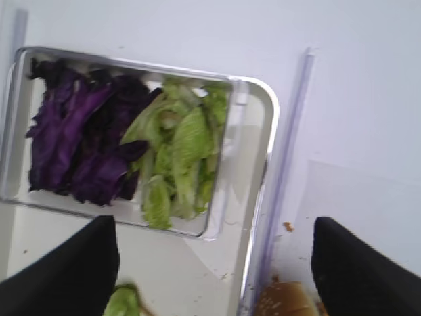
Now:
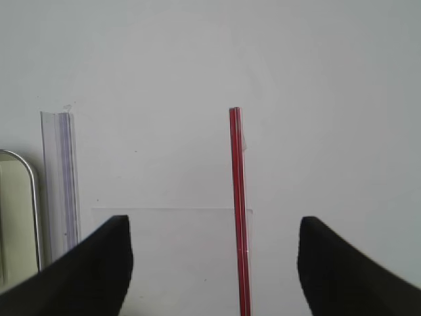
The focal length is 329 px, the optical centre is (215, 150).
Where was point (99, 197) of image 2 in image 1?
[319, 151]
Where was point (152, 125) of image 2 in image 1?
[395, 88]
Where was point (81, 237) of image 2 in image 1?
[292, 186]
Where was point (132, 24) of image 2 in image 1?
out of view
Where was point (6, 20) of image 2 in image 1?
out of view
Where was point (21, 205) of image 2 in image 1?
[243, 141]
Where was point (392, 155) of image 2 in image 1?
out of view
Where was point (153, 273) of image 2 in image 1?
hidden
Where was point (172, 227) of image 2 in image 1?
[388, 198]
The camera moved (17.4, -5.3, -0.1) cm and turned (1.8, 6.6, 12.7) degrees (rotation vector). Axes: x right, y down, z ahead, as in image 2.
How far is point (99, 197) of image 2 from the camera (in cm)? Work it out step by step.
Same point in image 1: (319, 151)
Lens distortion: small
With the camera's turn undone = (319, 151) rotated by (-1.8, -6.6, -12.7) degrees = (278, 143)
Shift in x = 278 - 99 = 179 px
Pixels from centre = 278 - 215 = 63 px
Depth = (focal length · move right - pixels from centre · move ahead) / shift = (329 · 17.4 - 63 · (-0.1)) / 179 = (5724.6 - (-6.3)) / 179 = 5730.9 / 179 = 32.0 cm
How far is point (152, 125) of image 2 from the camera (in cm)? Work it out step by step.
Same point in image 1: (395, 88)
Lens distortion: small
With the camera's turn undone = (395, 88) rotated by (-1.8, -6.6, -12.7) degrees = (332, 70)
Shift in x = 332 - 152 = 180 px
Pixels from centre = 332 - 215 = 117 px
Depth = (focal length · move right - pixels from centre · move ahead) / shift = (329 · 17.4 - 117 · (-0.1)) / 180 = (5724.6 - (-11.7)) / 180 = 5736.3 / 180 = 31.9 cm
